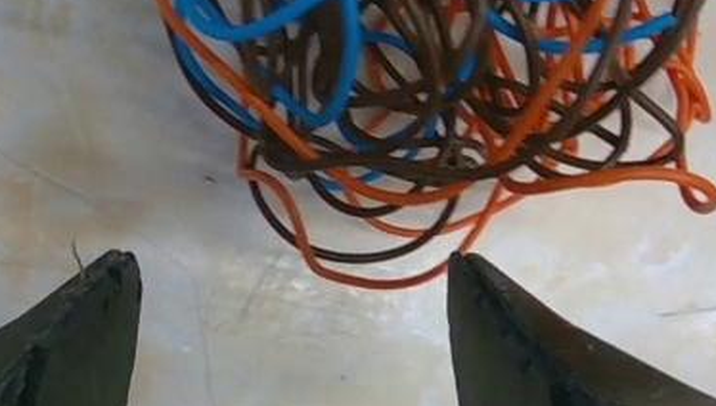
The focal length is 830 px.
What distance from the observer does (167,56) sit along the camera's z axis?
0.167 m

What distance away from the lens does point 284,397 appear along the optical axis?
19.7 cm

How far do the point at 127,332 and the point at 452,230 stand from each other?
0.079 metres

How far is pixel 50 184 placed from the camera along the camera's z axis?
0.173m

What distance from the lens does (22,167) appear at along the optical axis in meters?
0.171

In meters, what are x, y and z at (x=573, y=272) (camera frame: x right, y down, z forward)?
(0.049, 0.016, 0.195)

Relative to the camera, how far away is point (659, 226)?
0.193m

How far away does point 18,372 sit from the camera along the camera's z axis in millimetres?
89

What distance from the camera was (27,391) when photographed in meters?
0.087

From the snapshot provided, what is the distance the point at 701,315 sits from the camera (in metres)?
0.202

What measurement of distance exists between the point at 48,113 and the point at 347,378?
3.57 inches

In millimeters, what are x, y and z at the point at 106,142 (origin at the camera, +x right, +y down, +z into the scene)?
(-54, -13, 171)

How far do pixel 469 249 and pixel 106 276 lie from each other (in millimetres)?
89

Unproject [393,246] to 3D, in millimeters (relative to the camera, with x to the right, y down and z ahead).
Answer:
(7, 9, 187)

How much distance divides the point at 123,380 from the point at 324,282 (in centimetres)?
6.3

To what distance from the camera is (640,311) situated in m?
0.200

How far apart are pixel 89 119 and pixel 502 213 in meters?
0.092
